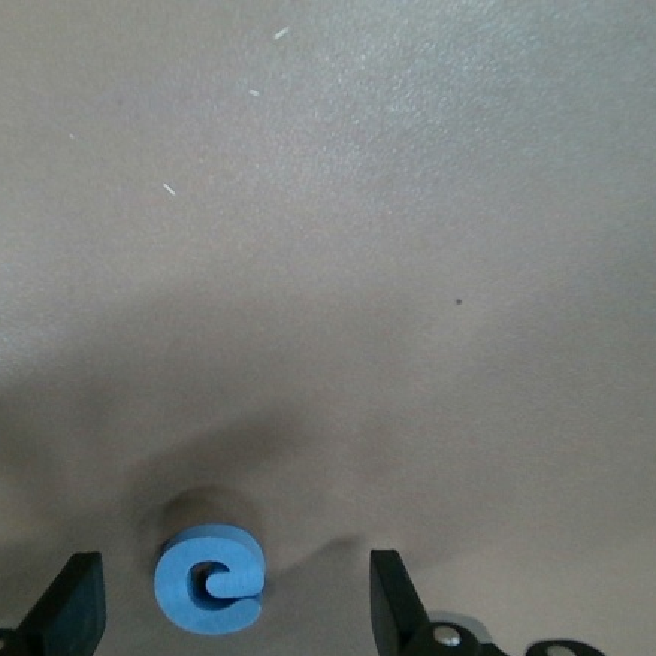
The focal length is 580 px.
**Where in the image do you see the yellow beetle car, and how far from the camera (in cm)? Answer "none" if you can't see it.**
none

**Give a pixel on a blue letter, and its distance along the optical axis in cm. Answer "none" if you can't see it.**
(212, 579), 16 centimetres

